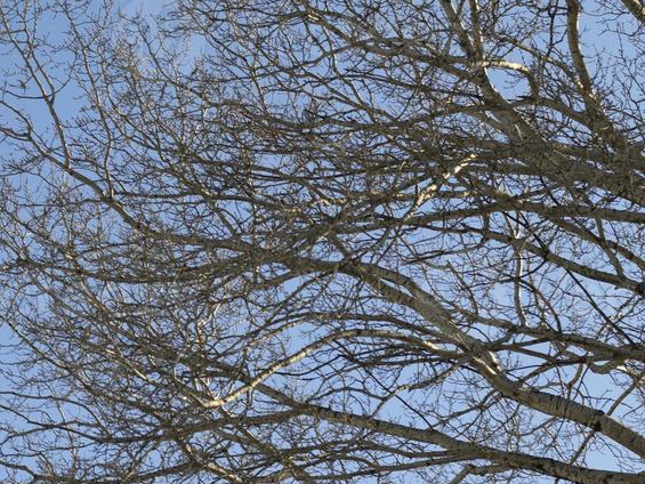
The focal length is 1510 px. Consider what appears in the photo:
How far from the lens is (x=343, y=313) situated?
7.39 metres

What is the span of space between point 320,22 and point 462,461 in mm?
2418

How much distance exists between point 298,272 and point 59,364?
1.40 metres

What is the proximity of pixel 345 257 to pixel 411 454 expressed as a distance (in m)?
1.18

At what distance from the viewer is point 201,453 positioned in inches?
293

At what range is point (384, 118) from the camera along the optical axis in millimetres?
7426

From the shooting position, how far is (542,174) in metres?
6.77

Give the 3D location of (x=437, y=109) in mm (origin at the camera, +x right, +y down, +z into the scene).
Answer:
(540, -623, 7206)

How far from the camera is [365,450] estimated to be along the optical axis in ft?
25.3

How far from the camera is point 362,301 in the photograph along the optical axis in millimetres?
7656

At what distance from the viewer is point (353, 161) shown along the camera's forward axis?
7.04m

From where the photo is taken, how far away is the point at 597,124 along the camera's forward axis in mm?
6810

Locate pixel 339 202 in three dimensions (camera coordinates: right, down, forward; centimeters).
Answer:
(8, -18, 704)

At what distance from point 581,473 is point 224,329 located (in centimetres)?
199

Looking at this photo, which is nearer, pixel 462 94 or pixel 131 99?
pixel 462 94

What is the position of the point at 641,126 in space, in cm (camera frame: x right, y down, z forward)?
(139, -50, 676)

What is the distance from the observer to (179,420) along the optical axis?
7.36 meters

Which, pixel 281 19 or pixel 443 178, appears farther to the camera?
pixel 281 19

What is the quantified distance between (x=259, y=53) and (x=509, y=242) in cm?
173

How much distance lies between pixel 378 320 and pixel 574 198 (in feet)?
4.55
